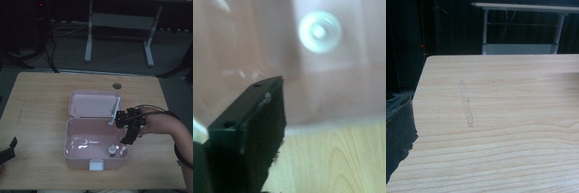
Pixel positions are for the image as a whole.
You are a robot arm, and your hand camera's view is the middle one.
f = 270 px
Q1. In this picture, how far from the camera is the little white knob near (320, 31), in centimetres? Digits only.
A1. 23.4

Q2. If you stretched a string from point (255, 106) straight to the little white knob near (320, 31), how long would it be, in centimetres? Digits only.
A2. 16.5

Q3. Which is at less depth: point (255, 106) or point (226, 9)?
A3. point (255, 106)

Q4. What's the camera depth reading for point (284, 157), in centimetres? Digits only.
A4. 27.3

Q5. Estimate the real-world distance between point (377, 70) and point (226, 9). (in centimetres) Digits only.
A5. 13.8

